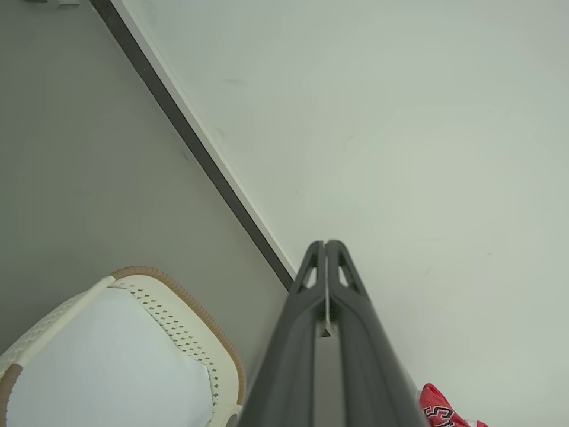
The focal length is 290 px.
So how far away from us is the point at <496, 38> in this picture? In metres, please. Number only.

0.459

So how far away from us is the point at <201, 222> in this picture? In metres, please. Number only.

0.713

So how far away from us is the point at <525, 156> in this picture? In metres, please. Number only.

0.535

So how far away from us is the point at <116, 175> in this picture? In metres, please. Number only.

0.571

So how far away from us is the point at <223, 287> in this picture? In metres, please. Number only.

0.710

